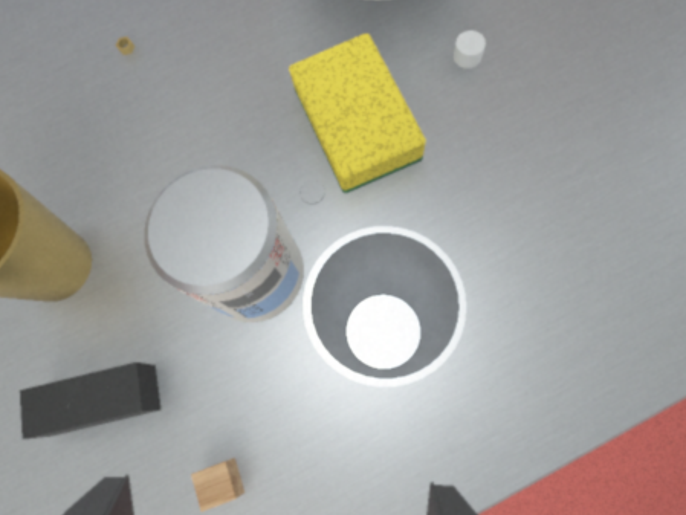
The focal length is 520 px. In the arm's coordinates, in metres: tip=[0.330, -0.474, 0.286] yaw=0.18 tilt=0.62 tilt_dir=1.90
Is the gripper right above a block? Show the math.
Block: pixel (89, 401)
Spot straight below the gripper: (347, 435)
Error right in the image ≈ -0.167 m
Error up in the image ≈ 0.017 m
Image right, in the arm's axes = (cos(yaw), sin(yaw)) = (cos(0.18), sin(0.18)) = (0.984, 0.179)
Image up, in the arm's axes = (-sin(yaw), cos(yaw)) = (-0.179, 0.984)
Move = error right × image right + error up × image up = -0.167 × (0.984, 0.179) + 0.017 × (-0.179, 0.984) = (-0.167, -0.013) m
New position = tip + move = (0.330, -0.474) + (-0.167, -0.013) = (0.163, -0.487) m
Distance to move = √((-0.167)² + (-0.013)²) = 0.168 m
Lined up (within 0.02 m)? 0.168 ≥ 0.02, so no
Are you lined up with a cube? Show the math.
Cube: pixel (217, 485)
Spot straight below the gripper: (347, 435)
Error right in the image ≈ -0.080 m
Error up in the image ≈ -0.031 m
Image right, in the arm's axes = (cos(yaw), sin(yaw)) = (cos(0.18), sin(0.18)) = (0.984, 0.179)
Image up, in the arm's axes = (-sin(yaw), cos(yaw)) = (-0.179, 0.984)
Move = error right × image right + error up × image up = -0.080 × (0.984, 0.179) + (-0.031) × (-0.179, 0.984) = (-0.073, -0.045) m
New position = tip + move = (0.330, -0.474) + (-0.073, -0.045) = (0.257, -0.519) m
Distance to move = √((-0.073)² + (-0.045)²) = 0.086 m
Lined up (within 0.02 m)? 0.086 ≥ 0.02, so no
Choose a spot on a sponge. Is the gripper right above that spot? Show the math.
Sponge: pixel (358, 113)
Spot straight below the gripper: (347, 435)
Error right in the image ≈ 0.005 m
Error up in the image ≈ 0.222 m
Image right, in the arm's axes = (cos(yaw), sin(yaw)) = (cos(0.18), sin(0.18)) = (0.984, 0.179)
Image up, in the arm's axes = (-sin(yaw), cos(yaw)) = (-0.179, 0.984)
Move = error right × image right + error up × image up = 0.005 × (0.984, 0.179) + 0.222 × (-0.179, 0.984) = (-0.035, 0.219) m
New position = tip + move = (0.330, -0.474) + (-0.035, 0.219) = (0.295, -0.255) m
Distance to move = √((-0.035)² + 0.219²) = 0.222 m
Lined up (within 0.02 m)? 0.222 ≥ 0.02, so no
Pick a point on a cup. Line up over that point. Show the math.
Cup: pixel (384, 306)
Spot straight below the gripper: (347, 435)
Error right in the image ≈ 0.024 m
Error up in the image ≈ 0.087 m
Image right, in the arm's axes = (cos(yaw), sin(yaw)) = (cos(0.18), sin(0.18)) = (0.984, 0.179)
Image up, in the arm's axes = (-sin(yaw), cos(yaw)) = (-0.179, 0.984)
Move = error right × image right + error up × image up = 0.024 × (0.984, 0.179) + 0.087 × (-0.179, 0.984) = (0.008, 0.090) m
New position = tip + move = (0.330, -0.474) + (0.008, 0.090) = (0.338, -0.384) m
Distance to move = √(0.008² + 0.090²) = 0.090 m
Lined up before the move (within 0.02 m)? 0.090 ≥ 0.02, so no
